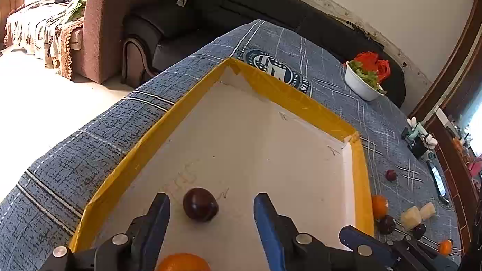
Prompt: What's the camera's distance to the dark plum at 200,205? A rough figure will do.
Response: 15 cm

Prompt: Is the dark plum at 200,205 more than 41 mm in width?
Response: no

